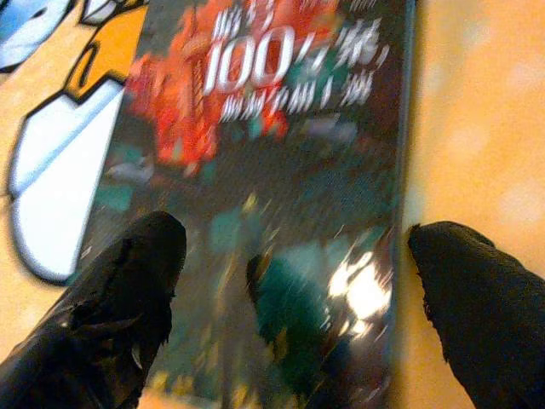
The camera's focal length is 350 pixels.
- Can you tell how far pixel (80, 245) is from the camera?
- Approximately 16.3 cm
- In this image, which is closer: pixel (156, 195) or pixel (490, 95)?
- Pixel (490, 95)
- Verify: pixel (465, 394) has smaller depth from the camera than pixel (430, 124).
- Yes
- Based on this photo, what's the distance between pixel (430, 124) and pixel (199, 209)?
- Approximately 8.7 cm
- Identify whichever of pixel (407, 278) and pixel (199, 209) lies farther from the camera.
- Pixel (199, 209)
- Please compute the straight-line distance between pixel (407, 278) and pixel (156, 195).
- Approximately 10.1 cm
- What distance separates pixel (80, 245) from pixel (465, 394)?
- Approximately 16.2 cm
